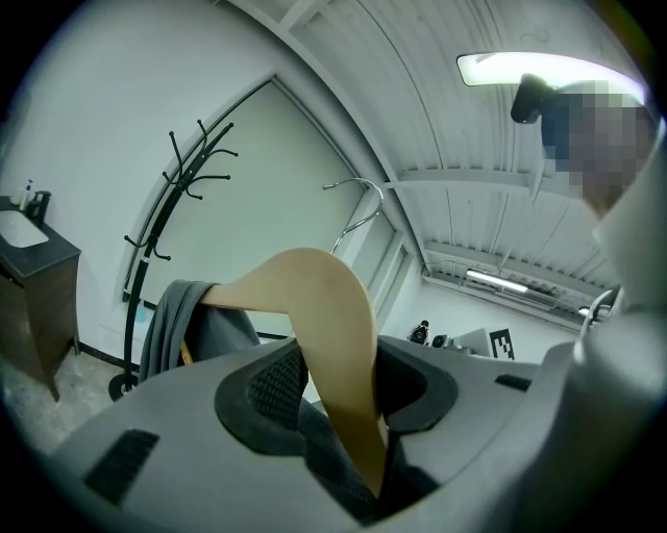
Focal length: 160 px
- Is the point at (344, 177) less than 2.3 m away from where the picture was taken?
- yes
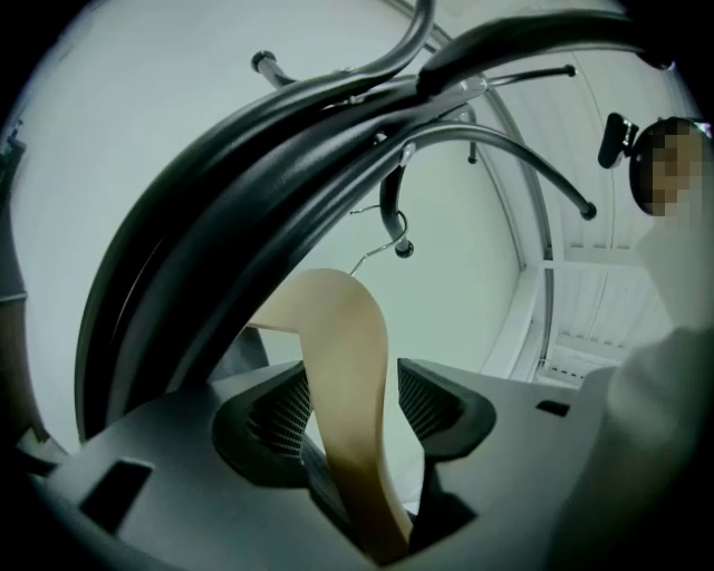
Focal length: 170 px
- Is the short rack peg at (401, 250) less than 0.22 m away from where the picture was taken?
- yes
